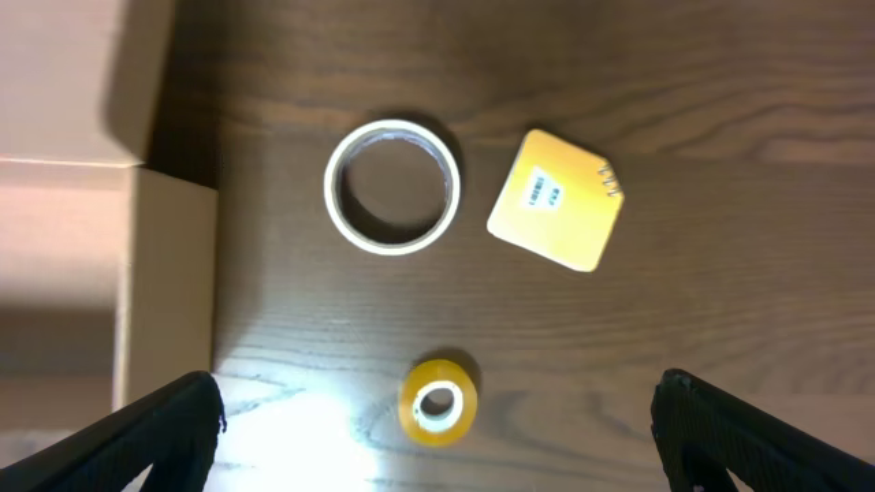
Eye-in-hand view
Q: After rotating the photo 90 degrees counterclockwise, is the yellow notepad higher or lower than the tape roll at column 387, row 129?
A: higher
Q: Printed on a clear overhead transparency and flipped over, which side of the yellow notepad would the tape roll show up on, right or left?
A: right
